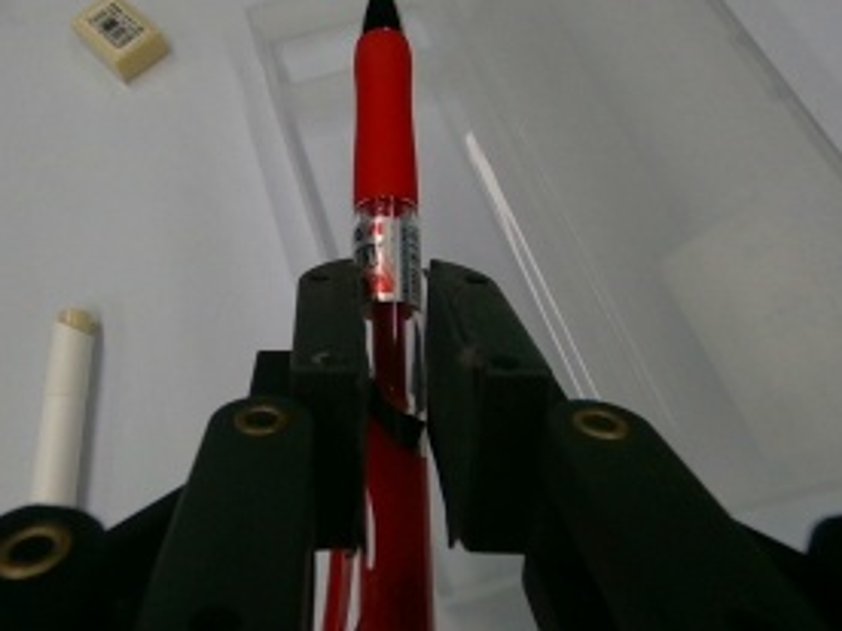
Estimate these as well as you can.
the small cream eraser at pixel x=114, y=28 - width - 1.3in
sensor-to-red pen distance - 3.1in
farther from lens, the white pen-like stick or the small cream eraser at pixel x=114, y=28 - the small cream eraser
